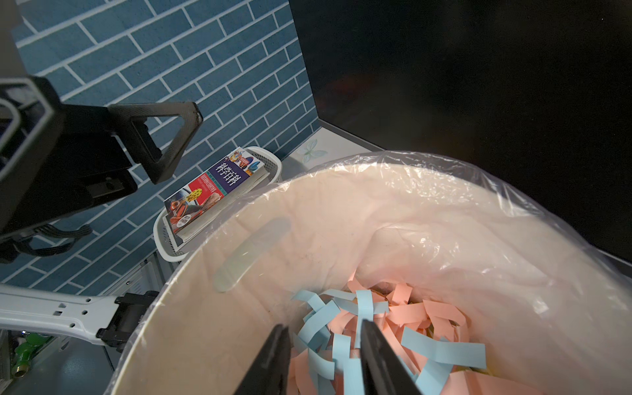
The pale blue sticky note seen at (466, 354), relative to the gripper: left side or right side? right
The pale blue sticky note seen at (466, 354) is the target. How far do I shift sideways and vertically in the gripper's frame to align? 5.3 inches right; 4.7 inches down
